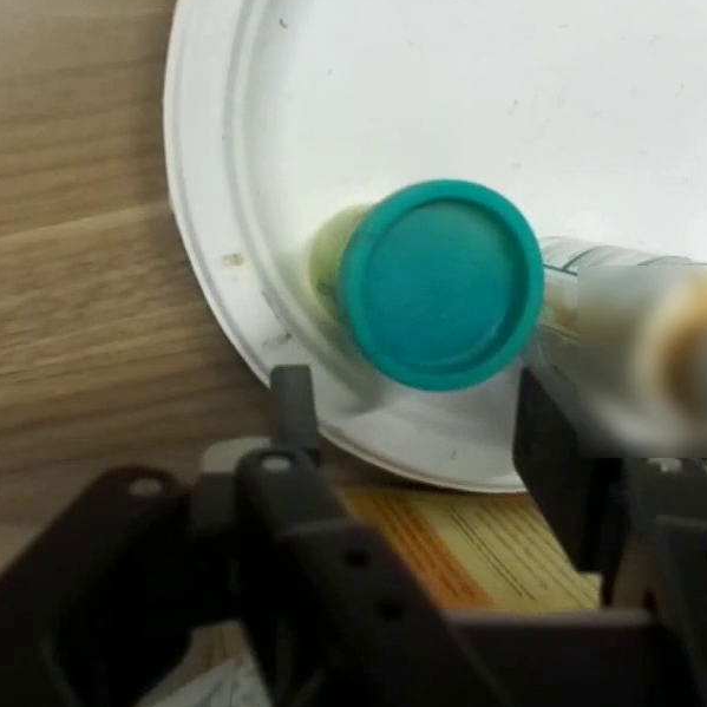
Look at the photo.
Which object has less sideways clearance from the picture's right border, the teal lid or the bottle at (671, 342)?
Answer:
the bottle
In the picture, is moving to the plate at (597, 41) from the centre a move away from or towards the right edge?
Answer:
towards
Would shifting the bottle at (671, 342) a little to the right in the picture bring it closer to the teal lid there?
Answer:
no
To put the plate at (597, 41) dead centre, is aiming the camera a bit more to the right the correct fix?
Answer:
yes
